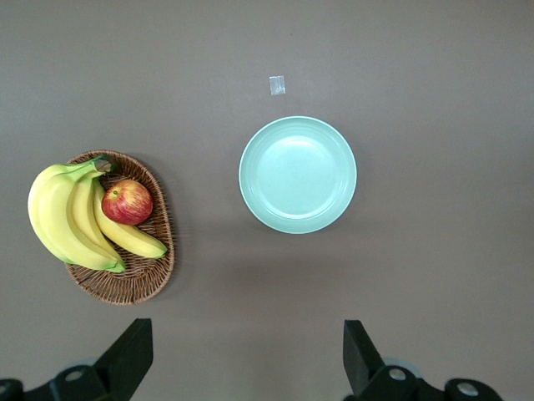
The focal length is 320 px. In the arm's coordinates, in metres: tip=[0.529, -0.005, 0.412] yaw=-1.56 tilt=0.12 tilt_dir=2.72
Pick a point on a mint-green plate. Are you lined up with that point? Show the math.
Mint-green plate: at (297, 166)
Spot straight below the gripper: (275, 194)
Gap right in the image: about 0.039 m
Gap up in the image: about 0.047 m
Image right, in the arm's axes = (cos(yaw), sin(yaw)) = (cos(-1.56), sin(-1.56)) = (0.011, -1.000)
Image up, in the arm's axes = (-sin(yaw), cos(yaw)) = (1.000, 0.011)
Move = gap right * image right + gap up * image up = 0.039 * (0.011, -1.000) + 0.047 * (1.000, 0.011) = (0.047, -0.038) m
Target = tip + move = (0.529, -0.005) + (0.047, -0.038) = (0.576, -0.043) m
Length of the move = sqrt(0.047^2 + (-0.038)^2) = 0.060 m
Lined up (within 0.02 m)? 0.060 >= 0.02, so no
